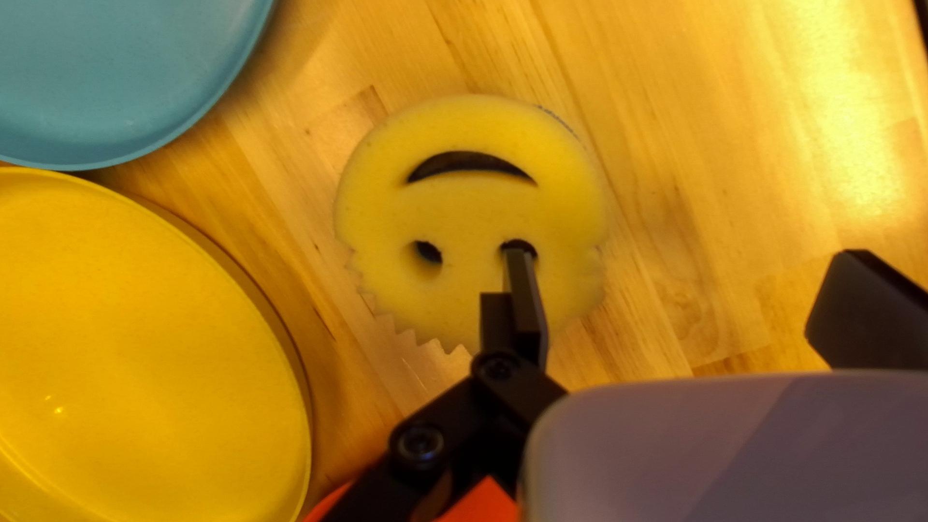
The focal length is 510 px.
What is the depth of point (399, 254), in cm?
19.6
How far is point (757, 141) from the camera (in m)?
0.195
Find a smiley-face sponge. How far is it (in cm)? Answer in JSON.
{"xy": [471, 174], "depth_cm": 18.2}
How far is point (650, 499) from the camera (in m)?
0.063
